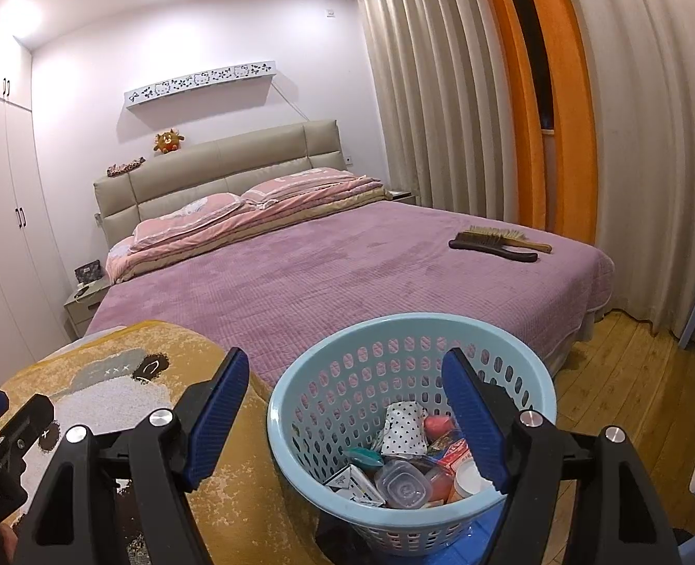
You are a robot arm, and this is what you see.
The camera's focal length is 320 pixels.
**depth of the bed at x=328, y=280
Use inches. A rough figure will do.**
38 inches.

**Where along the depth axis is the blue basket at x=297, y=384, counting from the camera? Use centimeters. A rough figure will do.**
33 centimeters.

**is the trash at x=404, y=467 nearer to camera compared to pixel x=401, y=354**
Yes.

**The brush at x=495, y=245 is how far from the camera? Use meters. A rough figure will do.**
0.98 meters.

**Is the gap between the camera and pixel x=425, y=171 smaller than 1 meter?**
No.

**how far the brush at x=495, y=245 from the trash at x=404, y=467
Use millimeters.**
876 millimeters.

